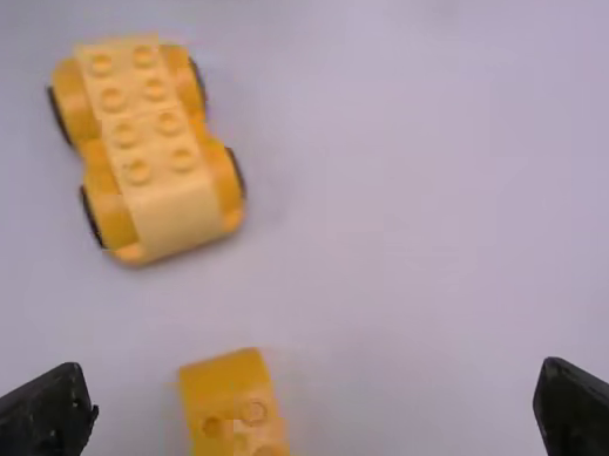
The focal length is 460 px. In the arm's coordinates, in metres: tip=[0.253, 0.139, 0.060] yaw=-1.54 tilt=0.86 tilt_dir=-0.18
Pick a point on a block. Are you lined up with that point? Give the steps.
Block: at (236, 424)
Where the gripper would land, going straight down: (266, 394)
Offset right in the image ≈ -0.010 m
Offset up in the image ≈ -0.009 m
Image right, in the arm's axes = (cos(yaw), sin(yaw)) = (cos(-1.54), sin(-1.54)) = (0.031, -1.000)
Image up, in the arm's axes = (-sin(yaw), cos(yaw)) = (1.000, 0.031)
Move = offset right × image right + offset up × image up = -0.010 × (0.031, -1.000) + (-0.009) × (1.000, 0.031) = (-0.009, 0.010) m
Target = tip + move = (0.253, 0.139) + (-0.009, 0.010) = (0.244, 0.149) m
Distance to move = √((-0.009)² + 0.010²) = 0.013 m
Lined up (within 0.02 m)? 0.013 < 0.02, so yes
